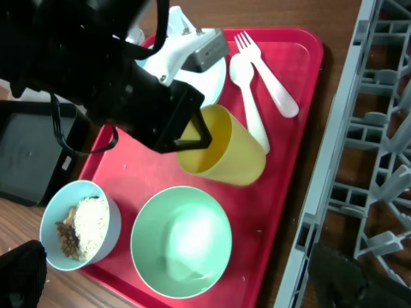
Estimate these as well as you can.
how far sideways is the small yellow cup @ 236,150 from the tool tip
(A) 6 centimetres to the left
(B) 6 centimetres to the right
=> B
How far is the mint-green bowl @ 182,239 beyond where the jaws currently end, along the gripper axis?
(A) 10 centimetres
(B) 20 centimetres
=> B
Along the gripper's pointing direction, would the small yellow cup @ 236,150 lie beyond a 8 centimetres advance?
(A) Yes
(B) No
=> A
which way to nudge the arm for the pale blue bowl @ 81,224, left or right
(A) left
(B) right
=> A
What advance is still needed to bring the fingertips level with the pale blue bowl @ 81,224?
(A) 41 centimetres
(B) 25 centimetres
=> B
